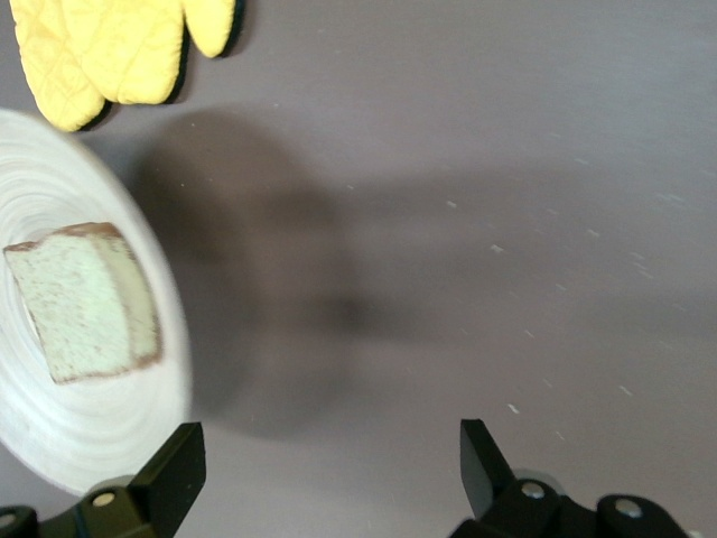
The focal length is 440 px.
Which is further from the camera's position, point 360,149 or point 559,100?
point 360,149

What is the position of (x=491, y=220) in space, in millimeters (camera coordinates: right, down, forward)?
(87, -34, 290)

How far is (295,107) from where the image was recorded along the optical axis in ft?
1.058

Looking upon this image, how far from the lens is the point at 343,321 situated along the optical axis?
35.4cm

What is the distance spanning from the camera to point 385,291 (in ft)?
1.093

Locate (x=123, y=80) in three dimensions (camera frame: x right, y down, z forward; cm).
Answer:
(-19.3, -15.5, 34.9)

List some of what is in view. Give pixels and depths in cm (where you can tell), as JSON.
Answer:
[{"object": "plate", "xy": [67, 448]}, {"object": "bread", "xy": [84, 304], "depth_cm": 31.3}]

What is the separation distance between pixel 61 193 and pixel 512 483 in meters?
0.377

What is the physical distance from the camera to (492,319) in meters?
0.307

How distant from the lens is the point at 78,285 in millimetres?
309

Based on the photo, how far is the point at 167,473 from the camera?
0.120 metres

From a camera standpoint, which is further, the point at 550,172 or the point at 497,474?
the point at 550,172

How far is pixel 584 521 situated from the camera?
0.099 metres

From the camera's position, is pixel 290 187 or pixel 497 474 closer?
pixel 497 474

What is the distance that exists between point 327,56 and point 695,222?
0.254 meters

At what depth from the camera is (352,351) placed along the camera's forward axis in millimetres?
359

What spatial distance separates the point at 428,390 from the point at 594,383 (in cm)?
11.8

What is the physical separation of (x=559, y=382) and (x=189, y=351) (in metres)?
0.337
